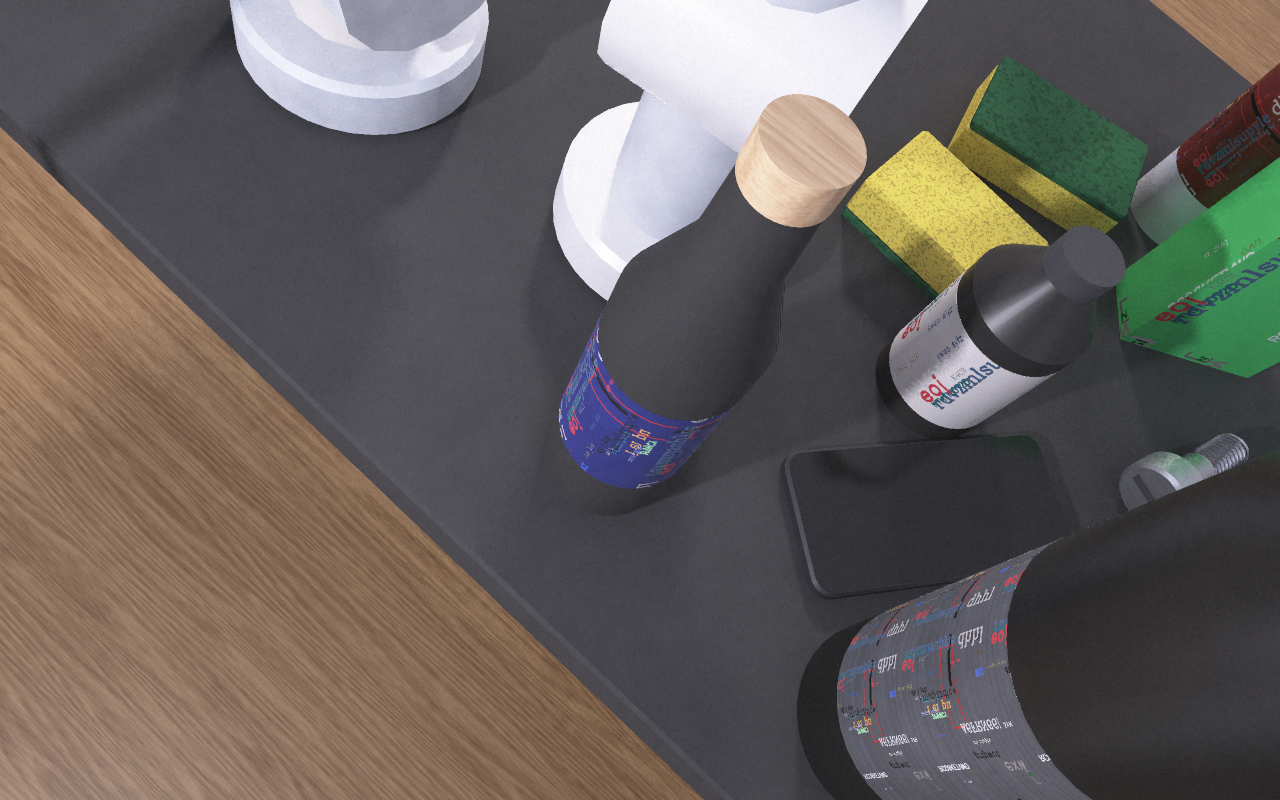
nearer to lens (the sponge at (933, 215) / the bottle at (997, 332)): The bottle
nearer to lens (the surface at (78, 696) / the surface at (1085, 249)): The surface at (1085, 249)
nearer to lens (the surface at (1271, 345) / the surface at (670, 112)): The surface at (670, 112)
